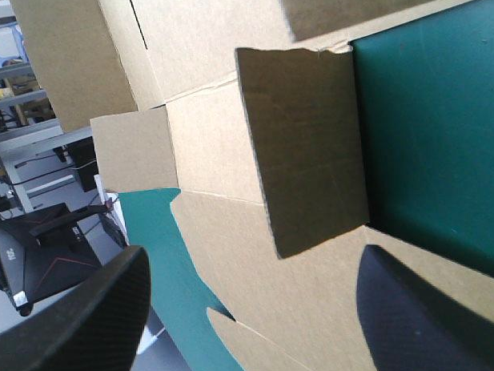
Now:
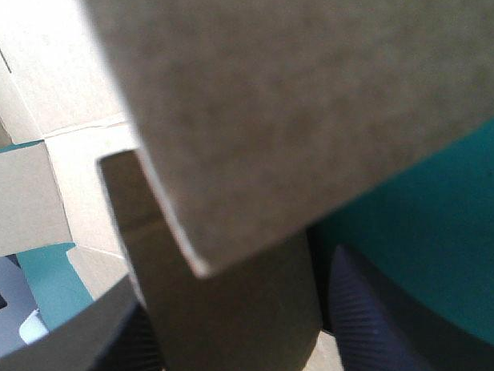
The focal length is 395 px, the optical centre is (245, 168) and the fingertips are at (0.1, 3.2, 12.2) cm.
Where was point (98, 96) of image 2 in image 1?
[214, 61]
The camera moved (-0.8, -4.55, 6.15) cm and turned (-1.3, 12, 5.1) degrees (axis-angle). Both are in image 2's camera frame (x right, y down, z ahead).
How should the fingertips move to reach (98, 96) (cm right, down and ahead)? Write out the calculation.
Match in image 1: (214, 61)
Lens distortion: small
With the camera's turn undone = (214, 61) rotated by (1.3, -12, -5.1) degrees = (117, 54)
Disparity in y = 54 − 96 = -42 px
Pixels from centre = 54 − 168 = -114 px
Depth = (focal length × move down − pixels from centre × move ahead) ÷ disparity = (395 × (-4.55) − (-114) × 6.15) ÷ (-42) = (-1797.25 − (-701.1)) ÷ (-42) = -1096.15 ÷ (-42) = 26.1 cm
Right of the camera = (x − centre x) × depth ÷ focal length = (98 − 245) × 26.1 ÷ 395 = -9.7 cm
Down from the camera = (y − centre y) × depth ÷ focal length = (96 − 168) × 26.1 ÷ 395 = -4.8 cm
Offset = (right, down, depth) − fingertips = (-9.7, -4.8, 26.1) − (0.1, 3.2, 12.2) = (-9.8, -8.0, 13.9) cm
Between the fingers? no
